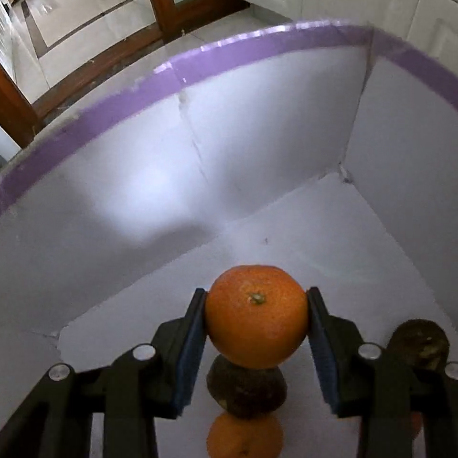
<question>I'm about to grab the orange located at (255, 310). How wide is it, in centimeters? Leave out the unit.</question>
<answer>3.8</answer>
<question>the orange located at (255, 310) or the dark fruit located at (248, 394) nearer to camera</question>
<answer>orange</answer>
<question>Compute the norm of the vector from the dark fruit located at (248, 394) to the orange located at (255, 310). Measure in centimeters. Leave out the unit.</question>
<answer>5.3</answer>
